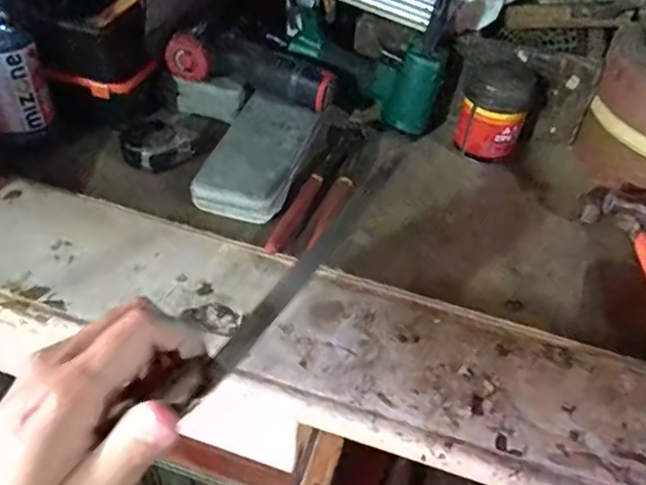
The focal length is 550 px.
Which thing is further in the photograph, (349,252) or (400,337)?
(349,252)

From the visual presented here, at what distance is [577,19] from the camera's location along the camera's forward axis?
2.067 ft

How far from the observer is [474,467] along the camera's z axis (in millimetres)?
398

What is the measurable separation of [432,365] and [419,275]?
0.099 m

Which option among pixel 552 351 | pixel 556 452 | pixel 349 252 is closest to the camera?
pixel 556 452

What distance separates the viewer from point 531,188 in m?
0.605

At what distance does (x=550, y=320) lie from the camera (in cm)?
48.4

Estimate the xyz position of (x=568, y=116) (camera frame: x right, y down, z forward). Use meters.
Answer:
(0.279, -0.143, 0.629)

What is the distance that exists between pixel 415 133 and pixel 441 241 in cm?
16.7

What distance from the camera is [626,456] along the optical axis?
1.324ft

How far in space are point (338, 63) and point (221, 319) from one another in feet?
1.154

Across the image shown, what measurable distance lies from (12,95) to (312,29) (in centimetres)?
32.6

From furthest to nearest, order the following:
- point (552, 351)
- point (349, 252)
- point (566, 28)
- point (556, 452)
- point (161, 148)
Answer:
point (566, 28) > point (161, 148) > point (349, 252) > point (552, 351) > point (556, 452)

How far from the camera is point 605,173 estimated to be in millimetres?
640

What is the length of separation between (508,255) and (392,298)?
5.04 inches

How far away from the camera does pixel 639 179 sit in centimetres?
61.3

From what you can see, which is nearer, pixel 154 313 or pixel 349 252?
pixel 154 313

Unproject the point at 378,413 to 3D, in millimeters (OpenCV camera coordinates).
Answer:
(42, 129, 417)

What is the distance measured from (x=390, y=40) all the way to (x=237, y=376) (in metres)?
0.427

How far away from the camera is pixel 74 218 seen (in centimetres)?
54.3

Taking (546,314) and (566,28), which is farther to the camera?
(566,28)

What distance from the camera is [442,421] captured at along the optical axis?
0.414 m

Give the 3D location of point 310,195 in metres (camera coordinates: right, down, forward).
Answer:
(-0.012, -0.048, 0.564)
